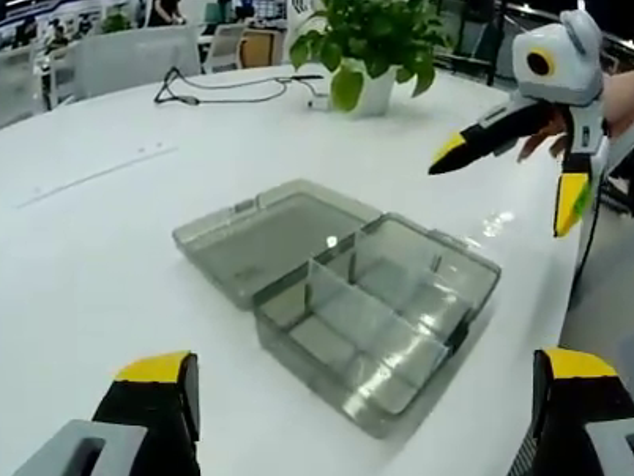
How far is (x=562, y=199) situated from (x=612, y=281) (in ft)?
0.533

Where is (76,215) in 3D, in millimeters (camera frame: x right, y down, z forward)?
(-299, -20, 331)

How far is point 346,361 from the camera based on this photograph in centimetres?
22.1

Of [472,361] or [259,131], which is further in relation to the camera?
[259,131]

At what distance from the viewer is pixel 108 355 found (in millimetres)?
202

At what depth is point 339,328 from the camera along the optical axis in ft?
0.804

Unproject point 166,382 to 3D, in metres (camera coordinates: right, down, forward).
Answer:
(-0.046, 0.043, 0.085)

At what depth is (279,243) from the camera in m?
0.283

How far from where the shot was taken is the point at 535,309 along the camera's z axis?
0.259 m

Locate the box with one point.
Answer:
[377, 306]

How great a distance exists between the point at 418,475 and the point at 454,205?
338 millimetres

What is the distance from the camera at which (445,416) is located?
0.607 ft

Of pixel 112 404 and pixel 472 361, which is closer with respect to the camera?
pixel 112 404

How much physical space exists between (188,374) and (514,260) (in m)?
0.341

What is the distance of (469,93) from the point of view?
119.1 cm

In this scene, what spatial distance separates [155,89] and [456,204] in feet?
2.964

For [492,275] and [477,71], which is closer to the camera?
[492,275]

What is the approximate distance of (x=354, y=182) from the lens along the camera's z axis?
439 mm
